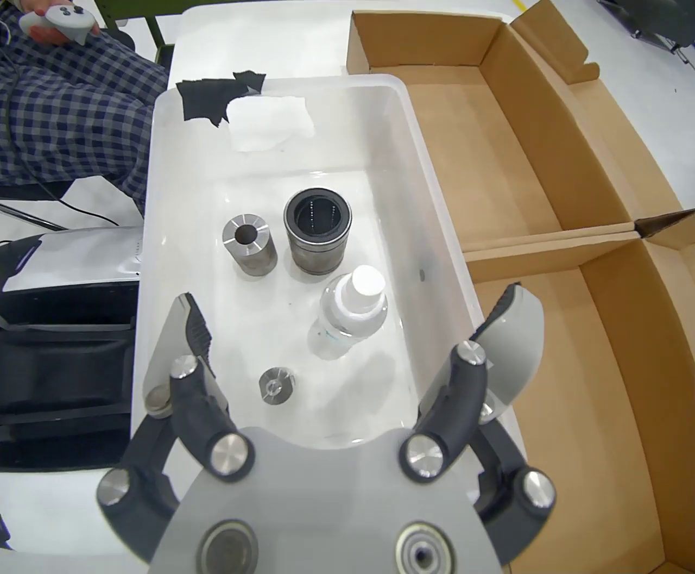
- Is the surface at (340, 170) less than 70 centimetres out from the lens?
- yes
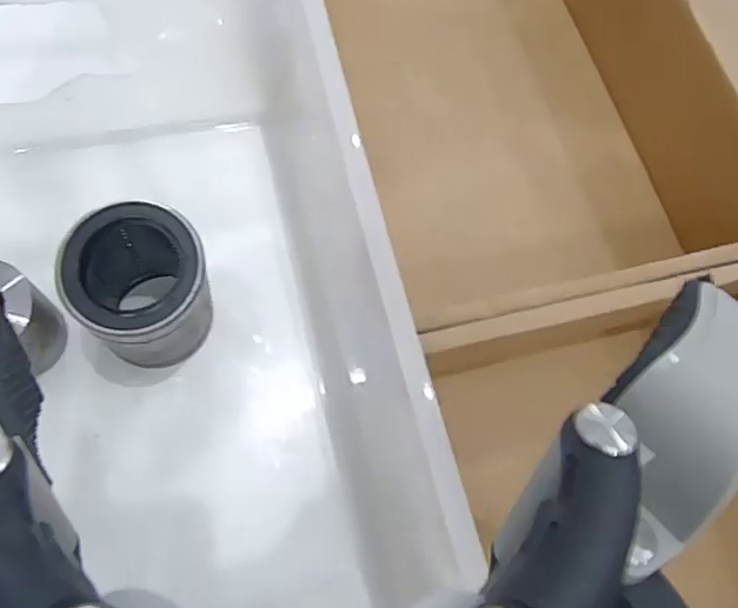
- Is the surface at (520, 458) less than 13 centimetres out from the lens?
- no
